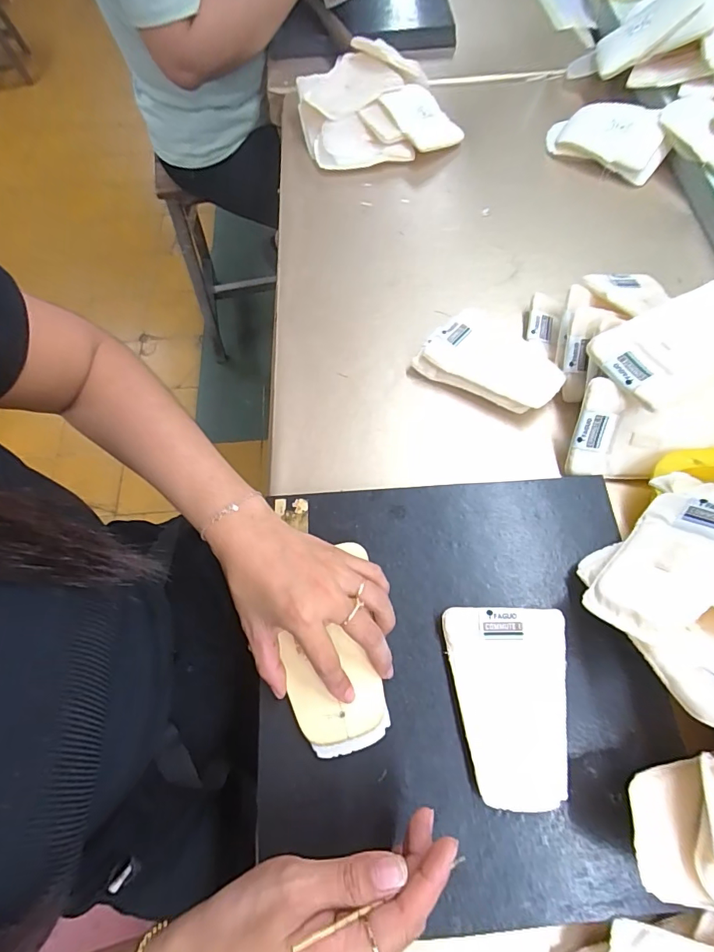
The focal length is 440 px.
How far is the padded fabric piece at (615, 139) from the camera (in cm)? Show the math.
Opposite edges: (553, 125), (660, 165)
Physical size ≈ 15.5 cm
Apparent size = √((660 - 553)² + (165 - 125)²) = 114 px
Distance from the camera = focal length · physical size / apparent size = 440 · 15.5 / 114 = 59.8 cm
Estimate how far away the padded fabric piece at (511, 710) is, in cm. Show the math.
Opposite edges: (503, 608), (506, 811)
Physical size ≈ 14.9 cm
Apparent size = √((506 - 503)² + (811 - 608)²) = 203 px
Distance from the camera = focal length · physical size / apparent size = 440 · 14.9 / 203 = 32.3 cm
